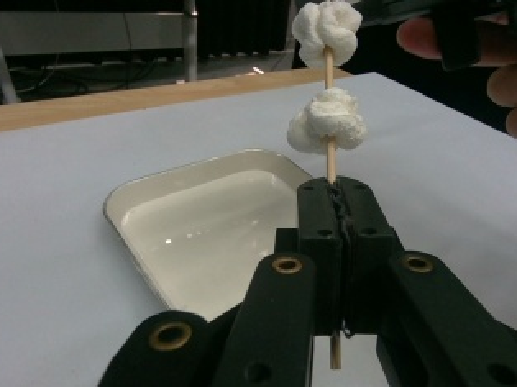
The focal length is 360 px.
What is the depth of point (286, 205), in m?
0.287
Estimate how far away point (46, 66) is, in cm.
164.3
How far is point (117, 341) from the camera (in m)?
0.182
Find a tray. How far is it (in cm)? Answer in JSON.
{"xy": [196, 217], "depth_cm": 25.9}
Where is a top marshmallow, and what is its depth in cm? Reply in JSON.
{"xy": [327, 20], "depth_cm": 15.4}
